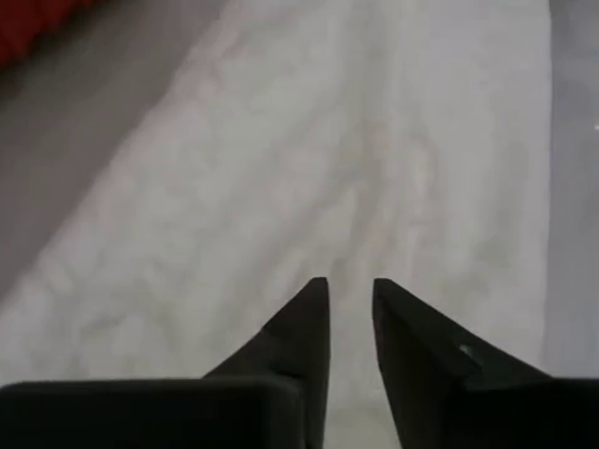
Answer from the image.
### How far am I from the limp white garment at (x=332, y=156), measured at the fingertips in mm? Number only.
144

